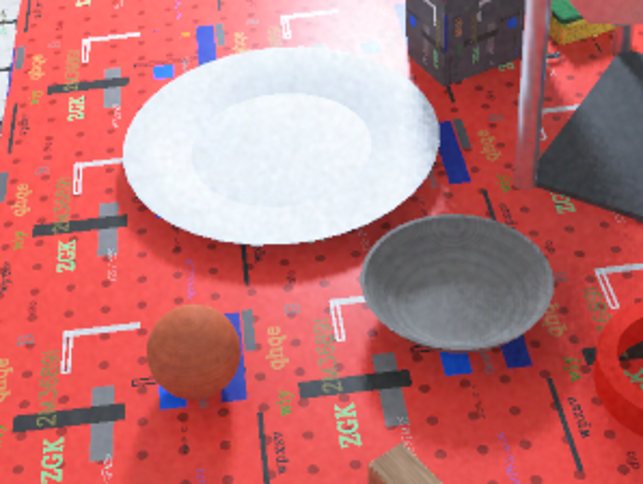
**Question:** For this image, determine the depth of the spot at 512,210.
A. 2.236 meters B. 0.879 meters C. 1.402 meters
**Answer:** B. 0.879 meters

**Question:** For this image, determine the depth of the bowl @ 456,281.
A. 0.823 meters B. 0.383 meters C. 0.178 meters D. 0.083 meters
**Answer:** A. 0.823 meters

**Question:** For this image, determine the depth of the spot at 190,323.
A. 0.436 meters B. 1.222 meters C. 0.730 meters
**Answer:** C. 0.730 meters

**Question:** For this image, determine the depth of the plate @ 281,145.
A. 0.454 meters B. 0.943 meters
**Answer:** B. 0.943 meters

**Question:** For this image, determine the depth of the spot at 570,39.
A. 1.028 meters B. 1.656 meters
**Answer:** A. 1.028 meters

